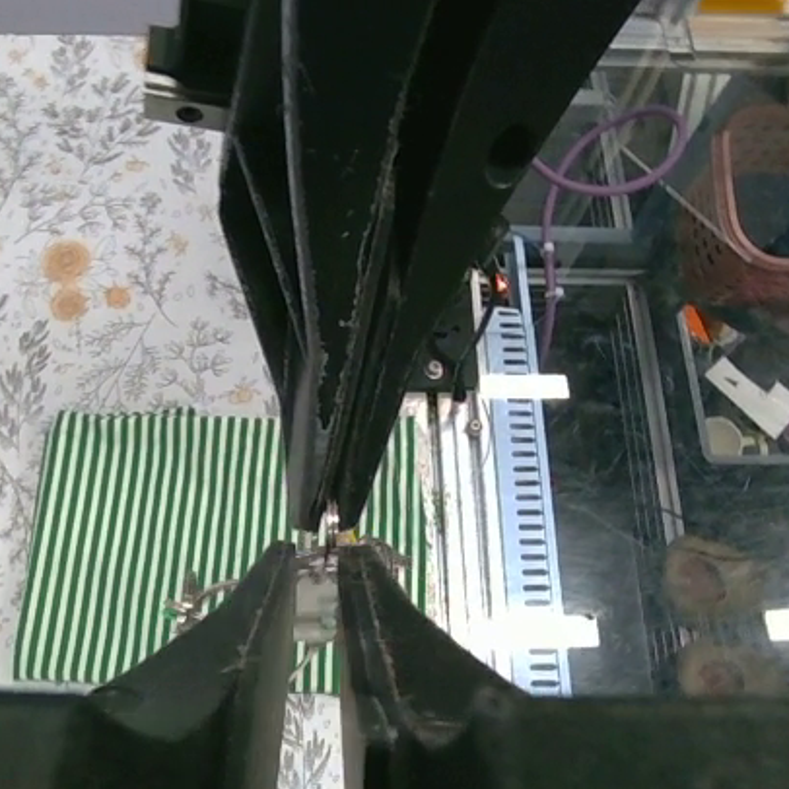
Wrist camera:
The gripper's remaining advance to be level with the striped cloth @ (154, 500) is 0.24 meters.
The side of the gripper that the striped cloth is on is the left.
